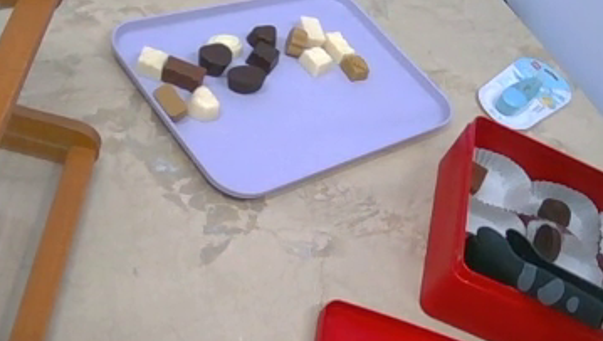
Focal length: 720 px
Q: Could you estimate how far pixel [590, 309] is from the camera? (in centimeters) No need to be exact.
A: 57 centimeters.
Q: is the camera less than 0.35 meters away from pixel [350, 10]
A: No.
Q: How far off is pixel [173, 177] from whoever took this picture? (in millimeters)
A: 589 millimeters.
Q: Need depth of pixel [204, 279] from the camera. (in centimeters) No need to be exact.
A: 53 centimeters.
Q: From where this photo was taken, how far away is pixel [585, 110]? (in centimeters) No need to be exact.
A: 89 centimeters.
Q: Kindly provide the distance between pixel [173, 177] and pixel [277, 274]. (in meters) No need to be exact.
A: 0.12 meters.
